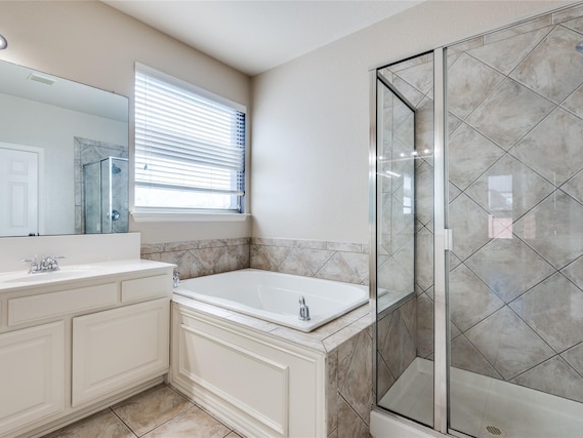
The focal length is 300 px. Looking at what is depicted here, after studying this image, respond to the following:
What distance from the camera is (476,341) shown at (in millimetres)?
1991

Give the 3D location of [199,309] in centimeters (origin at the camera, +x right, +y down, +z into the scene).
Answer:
(-57, 56, 182)

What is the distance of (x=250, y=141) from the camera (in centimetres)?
324

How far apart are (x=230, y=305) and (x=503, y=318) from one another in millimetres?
1776

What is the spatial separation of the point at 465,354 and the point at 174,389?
1912 mm

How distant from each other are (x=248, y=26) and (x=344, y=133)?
1.15m

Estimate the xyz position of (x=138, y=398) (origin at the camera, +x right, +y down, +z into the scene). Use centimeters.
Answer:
(-98, 115, 188)

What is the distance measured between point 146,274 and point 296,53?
7.60 ft

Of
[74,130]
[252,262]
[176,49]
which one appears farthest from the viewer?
[252,262]

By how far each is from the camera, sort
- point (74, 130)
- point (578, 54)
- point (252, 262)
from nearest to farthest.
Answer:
point (578, 54) → point (74, 130) → point (252, 262)

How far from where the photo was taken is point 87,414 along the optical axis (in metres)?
1.68

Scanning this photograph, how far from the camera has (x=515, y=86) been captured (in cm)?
189

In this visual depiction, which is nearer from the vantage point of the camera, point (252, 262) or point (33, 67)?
point (33, 67)

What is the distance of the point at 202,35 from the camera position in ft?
8.23

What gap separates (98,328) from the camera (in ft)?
5.47

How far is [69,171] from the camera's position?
1956 mm

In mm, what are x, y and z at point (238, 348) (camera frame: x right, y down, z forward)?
(-289, 697, 1598)

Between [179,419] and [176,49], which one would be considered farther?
[176,49]

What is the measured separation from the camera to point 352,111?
2458 millimetres

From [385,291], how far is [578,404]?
1230mm

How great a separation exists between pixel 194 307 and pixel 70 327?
0.64m

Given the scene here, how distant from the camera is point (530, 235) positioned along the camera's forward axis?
1.85m

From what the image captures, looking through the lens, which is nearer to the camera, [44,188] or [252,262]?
[44,188]
